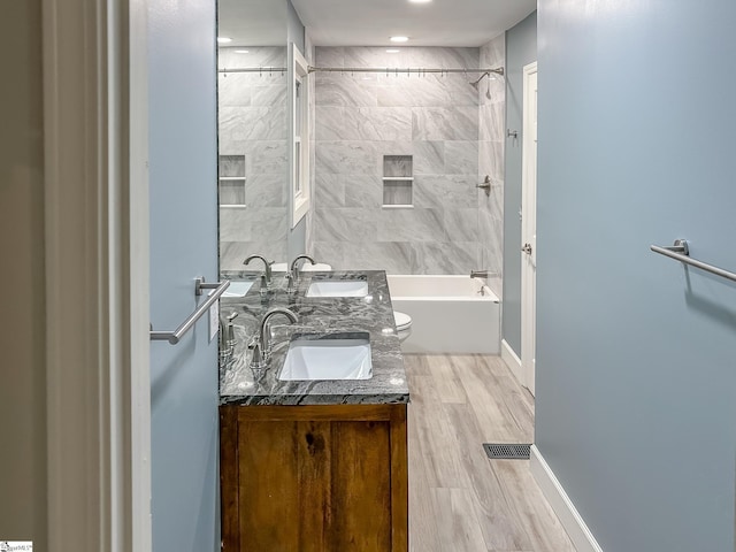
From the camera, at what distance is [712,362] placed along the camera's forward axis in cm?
173

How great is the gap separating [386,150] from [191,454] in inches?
191

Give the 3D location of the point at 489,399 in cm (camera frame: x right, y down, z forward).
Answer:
(73, 74, 457)

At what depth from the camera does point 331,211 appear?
20.7 ft

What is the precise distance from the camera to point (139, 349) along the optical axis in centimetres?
97

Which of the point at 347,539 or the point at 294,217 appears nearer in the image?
the point at 347,539

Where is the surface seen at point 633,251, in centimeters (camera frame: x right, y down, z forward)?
(76, -7, 219)

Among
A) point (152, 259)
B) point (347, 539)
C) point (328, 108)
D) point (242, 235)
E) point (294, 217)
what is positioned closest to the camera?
point (152, 259)

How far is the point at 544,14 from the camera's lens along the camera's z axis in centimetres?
310

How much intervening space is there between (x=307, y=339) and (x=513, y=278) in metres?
2.84

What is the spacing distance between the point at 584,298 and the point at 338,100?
397 cm

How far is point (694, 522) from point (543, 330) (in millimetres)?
1380

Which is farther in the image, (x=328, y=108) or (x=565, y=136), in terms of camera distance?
(x=328, y=108)

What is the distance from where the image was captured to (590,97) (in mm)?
2516

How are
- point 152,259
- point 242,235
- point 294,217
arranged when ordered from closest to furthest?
point 152,259 < point 242,235 < point 294,217

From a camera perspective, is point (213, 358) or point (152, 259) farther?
point (213, 358)

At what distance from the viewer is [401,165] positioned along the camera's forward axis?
634 cm

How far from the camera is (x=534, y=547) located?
108 inches

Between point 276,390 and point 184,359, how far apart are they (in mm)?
548

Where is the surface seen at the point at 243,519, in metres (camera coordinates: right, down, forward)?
(-0.34, 0.67, 2.09)

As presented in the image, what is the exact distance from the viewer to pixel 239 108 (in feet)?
8.19

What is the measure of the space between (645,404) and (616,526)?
0.48 meters

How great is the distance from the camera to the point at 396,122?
245 inches
